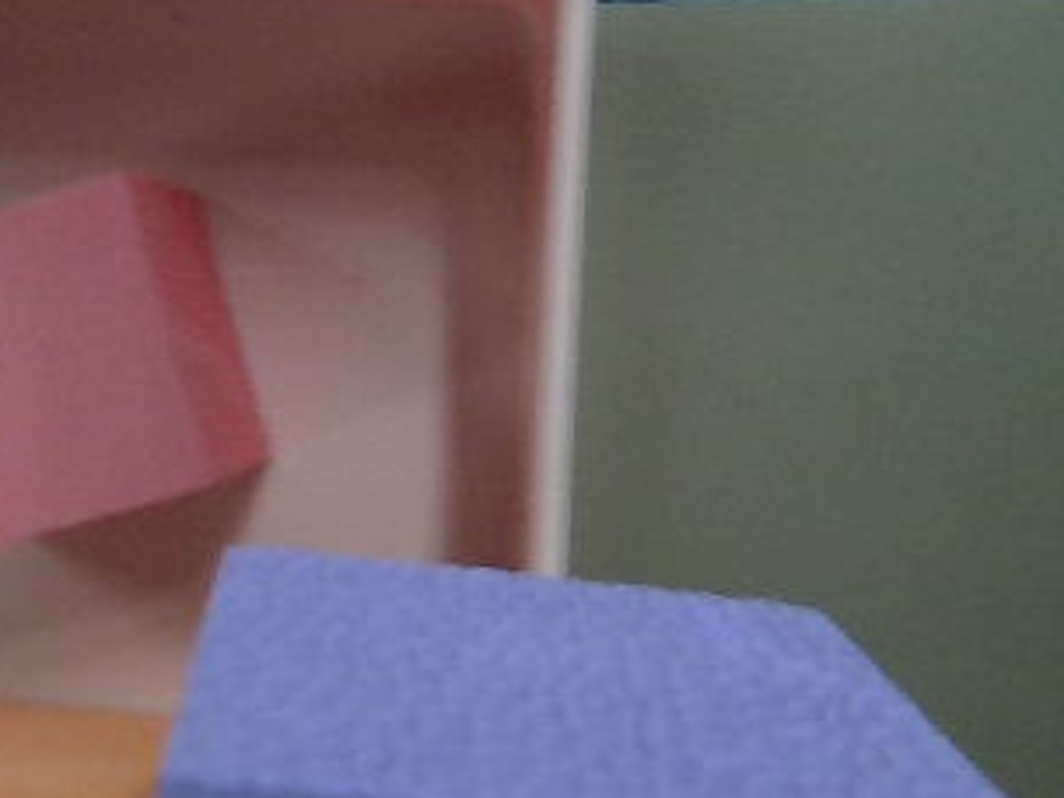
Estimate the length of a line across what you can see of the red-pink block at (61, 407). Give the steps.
True size: about 6.1 cm
Edges: (3, 208), (94, 517)
Size in the image = sqrt((94 - 3)^2 + (517 - 208)^2) = 322 px
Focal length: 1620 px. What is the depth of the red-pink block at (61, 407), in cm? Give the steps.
Distance = focal length * true size / size in the image = 1620 * 6.1 / 322 = 30.7 cm
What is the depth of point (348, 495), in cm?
35.7
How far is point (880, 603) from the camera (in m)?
0.34
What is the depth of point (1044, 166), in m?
0.34
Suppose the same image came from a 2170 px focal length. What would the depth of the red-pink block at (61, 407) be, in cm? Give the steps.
Distance = focal length * true size / size in the image = 2170 * 6.1 / 322 = 41.1 cm
